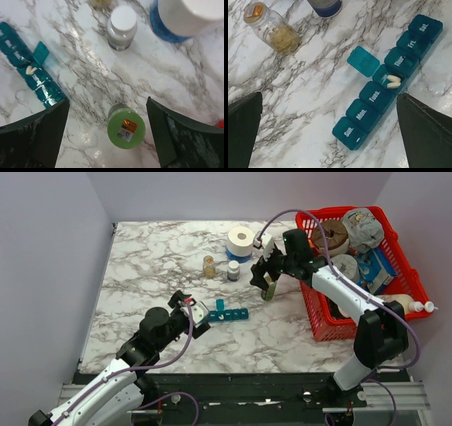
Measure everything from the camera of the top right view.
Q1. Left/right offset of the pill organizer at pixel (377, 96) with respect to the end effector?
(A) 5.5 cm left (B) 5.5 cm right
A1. B

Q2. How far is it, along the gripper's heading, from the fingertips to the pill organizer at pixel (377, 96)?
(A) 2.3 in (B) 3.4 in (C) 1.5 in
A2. B

